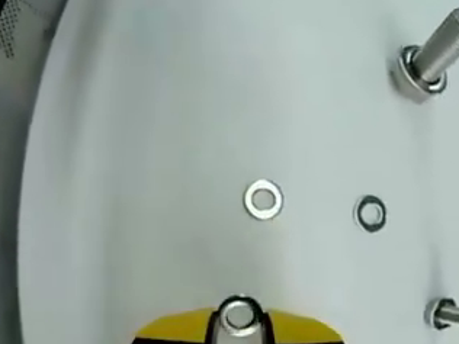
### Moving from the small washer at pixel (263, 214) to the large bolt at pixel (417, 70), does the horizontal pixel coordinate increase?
yes

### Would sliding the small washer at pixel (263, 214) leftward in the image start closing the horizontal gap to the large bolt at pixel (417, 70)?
no

